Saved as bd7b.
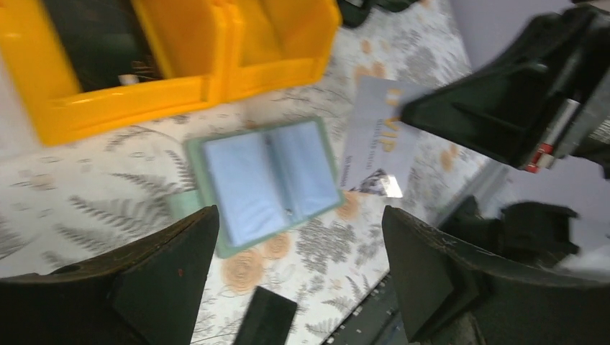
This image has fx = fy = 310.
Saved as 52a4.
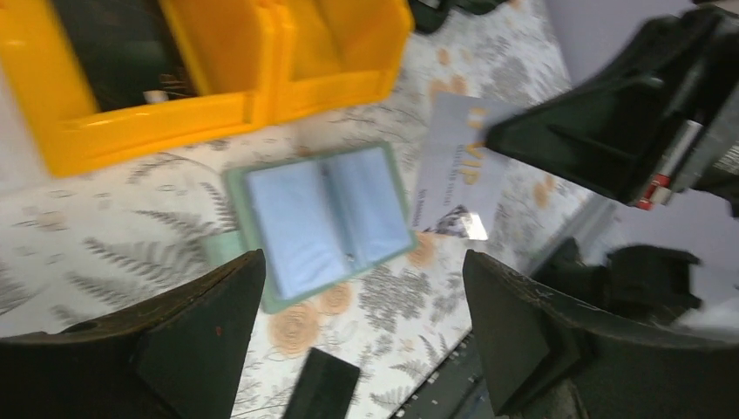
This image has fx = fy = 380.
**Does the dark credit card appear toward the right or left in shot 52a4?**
left

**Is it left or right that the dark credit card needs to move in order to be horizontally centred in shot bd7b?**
right

